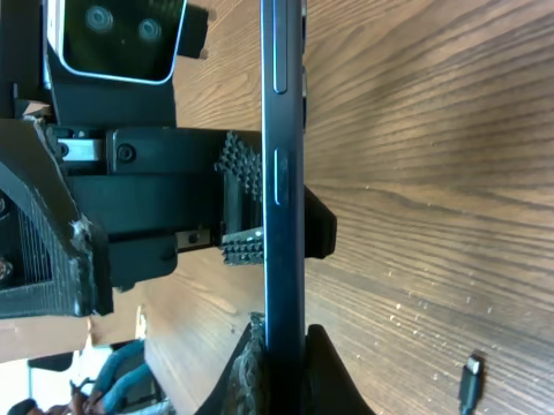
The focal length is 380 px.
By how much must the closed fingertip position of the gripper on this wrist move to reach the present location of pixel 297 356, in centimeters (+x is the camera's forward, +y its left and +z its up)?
(-1.7, 0.1, 0.3)

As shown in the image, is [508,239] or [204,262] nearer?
[508,239]

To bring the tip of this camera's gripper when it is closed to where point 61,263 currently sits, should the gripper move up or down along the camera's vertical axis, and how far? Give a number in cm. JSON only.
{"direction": "up", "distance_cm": 2.2}

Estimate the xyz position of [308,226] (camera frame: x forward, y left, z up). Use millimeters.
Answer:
(130, -11, -7)

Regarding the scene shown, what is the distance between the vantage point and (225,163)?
0.587ft

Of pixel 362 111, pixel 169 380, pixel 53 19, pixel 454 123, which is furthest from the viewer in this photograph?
pixel 169 380

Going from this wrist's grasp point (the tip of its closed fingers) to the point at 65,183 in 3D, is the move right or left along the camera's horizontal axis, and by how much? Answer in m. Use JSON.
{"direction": "left", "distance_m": 0.060}

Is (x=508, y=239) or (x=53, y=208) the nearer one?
(x=53, y=208)

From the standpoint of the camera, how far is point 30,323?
0.769m

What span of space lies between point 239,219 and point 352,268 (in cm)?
14.6

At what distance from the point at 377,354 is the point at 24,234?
237 mm

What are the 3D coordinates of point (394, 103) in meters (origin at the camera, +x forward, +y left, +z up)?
(0.256, -0.082, 0.073)

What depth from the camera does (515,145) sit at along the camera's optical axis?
0.620 feet

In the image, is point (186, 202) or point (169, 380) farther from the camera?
point (169, 380)

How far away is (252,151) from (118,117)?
0.058 metres

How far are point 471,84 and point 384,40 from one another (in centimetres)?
8.0

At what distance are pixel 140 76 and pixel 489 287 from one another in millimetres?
206

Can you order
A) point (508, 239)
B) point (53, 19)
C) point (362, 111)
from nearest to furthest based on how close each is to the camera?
point (53, 19) < point (508, 239) < point (362, 111)

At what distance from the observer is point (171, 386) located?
0.697m

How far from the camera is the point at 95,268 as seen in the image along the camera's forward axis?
0.278ft

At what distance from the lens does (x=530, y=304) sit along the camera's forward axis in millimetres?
184

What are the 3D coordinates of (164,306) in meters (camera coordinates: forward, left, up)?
(0.726, 0.212, -0.187)

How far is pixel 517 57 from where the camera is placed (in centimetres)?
18.7

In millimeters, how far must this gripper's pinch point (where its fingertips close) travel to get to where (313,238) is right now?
43

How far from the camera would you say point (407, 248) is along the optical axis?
248 millimetres

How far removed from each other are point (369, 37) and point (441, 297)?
0.629 ft

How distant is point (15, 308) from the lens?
112 millimetres
